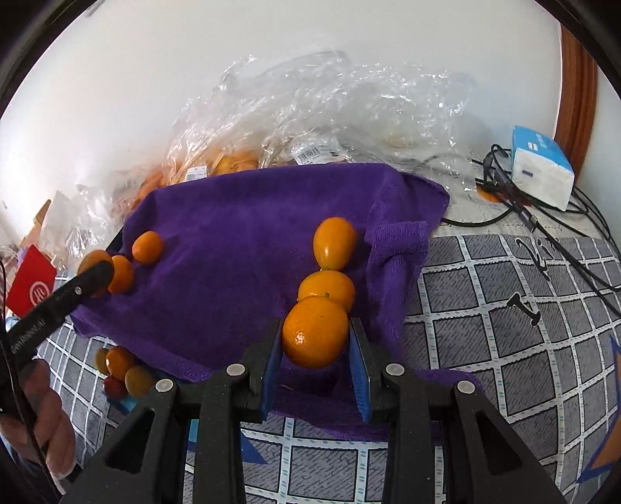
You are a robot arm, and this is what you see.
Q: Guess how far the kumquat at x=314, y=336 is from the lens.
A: It's roughly 10.0cm from the lens.
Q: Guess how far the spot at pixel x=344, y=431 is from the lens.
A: It's roughly 9.4cm from the lens.
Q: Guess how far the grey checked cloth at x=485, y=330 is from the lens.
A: It's roughly 12.3cm from the lens.
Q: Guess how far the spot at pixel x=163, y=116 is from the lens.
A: It's roughly 31.3cm from the lens.
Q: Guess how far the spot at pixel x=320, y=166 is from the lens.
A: It's roughly 22.2cm from the lens.
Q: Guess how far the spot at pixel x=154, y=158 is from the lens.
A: It's roughly 37.8cm from the lens.
